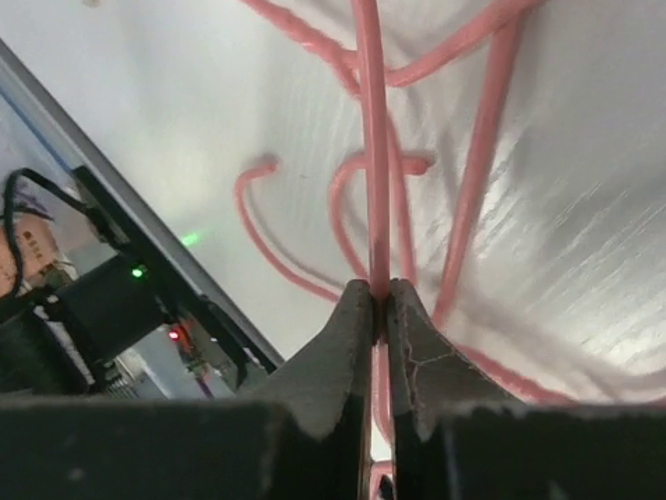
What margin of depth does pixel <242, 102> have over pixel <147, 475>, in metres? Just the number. 0.180
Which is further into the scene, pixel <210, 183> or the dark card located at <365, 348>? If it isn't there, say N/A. N/A
